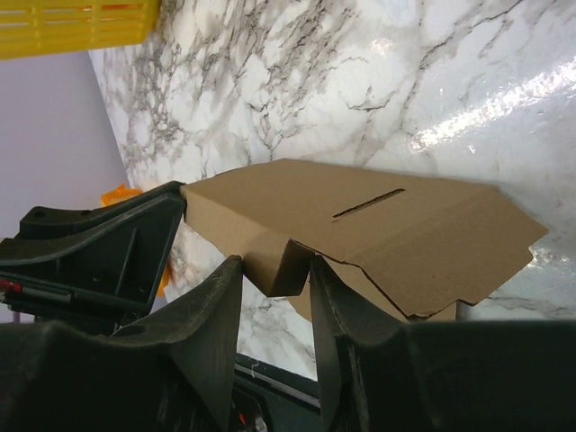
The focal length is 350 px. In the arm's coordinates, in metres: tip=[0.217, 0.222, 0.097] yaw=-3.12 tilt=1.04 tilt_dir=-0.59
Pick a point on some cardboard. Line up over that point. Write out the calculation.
Cardboard: pixel (418, 243)
Going straight down, the gripper lands at: (276, 264)
Error right in the picture ≈ 0.046 m
Error up in the picture ≈ 0.019 m
Picture right, in the arm's axes = (cos(yaw), sin(yaw)) = (cos(-3.12), sin(-3.12)) = (-1.000, -0.022)
Picture up, in the arm's axes = (-sin(yaw), cos(yaw)) = (0.022, -1.000)
Move = error right * picture right + error up * picture up = 0.046 * (-1.000, -0.022) + 0.019 * (0.022, -1.000) = (-0.046, -0.020) m
Target = tip + move = (0.217, 0.222) + (-0.046, -0.020) = (0.171, 0.202) m
Distance to move = sqrt((-0.046)^2 + (-0.020)^2) = 0.050 m
Lined up before the move (within 0.02 m)? 0.050 >= 0.02, so no
